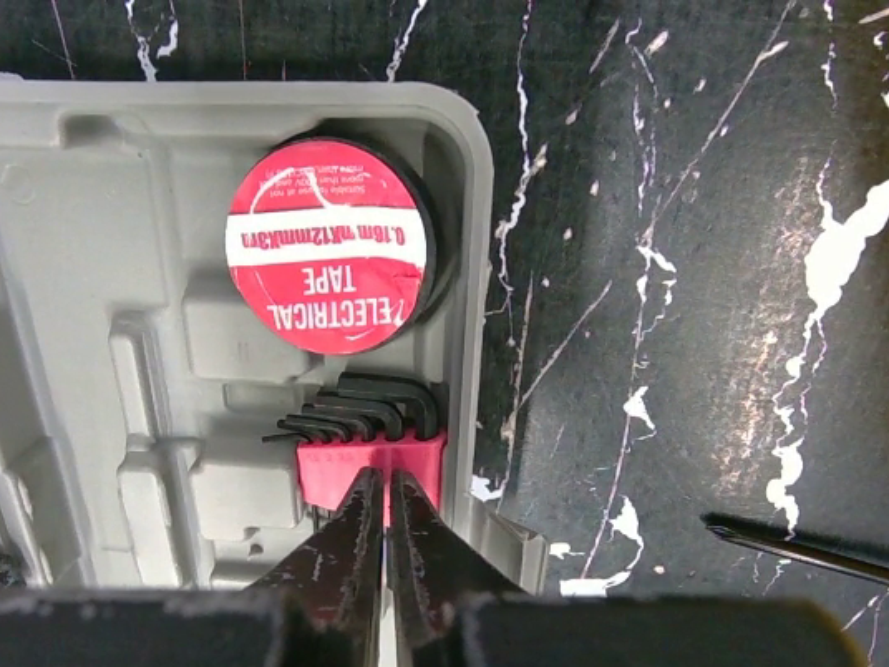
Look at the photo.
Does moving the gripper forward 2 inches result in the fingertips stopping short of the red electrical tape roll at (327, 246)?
no
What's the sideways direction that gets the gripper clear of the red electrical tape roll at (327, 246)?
right
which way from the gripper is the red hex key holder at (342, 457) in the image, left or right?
left
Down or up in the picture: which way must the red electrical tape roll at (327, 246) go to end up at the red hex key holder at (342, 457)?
down
